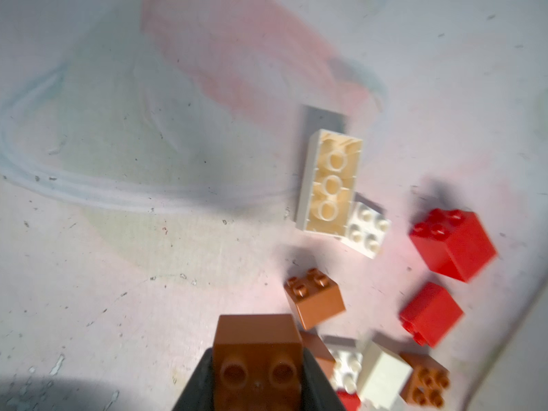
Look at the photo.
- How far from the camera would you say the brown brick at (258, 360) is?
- Approximately 7.0 centimetres.
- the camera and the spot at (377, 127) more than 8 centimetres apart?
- yes
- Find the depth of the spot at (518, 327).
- Roughly 23.0 centimetres from the viewpoint.
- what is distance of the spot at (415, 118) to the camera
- Approximately 20.0 centimetres.
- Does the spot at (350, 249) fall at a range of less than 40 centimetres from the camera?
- yes
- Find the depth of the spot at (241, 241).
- 17.2 centimetres from the camera.
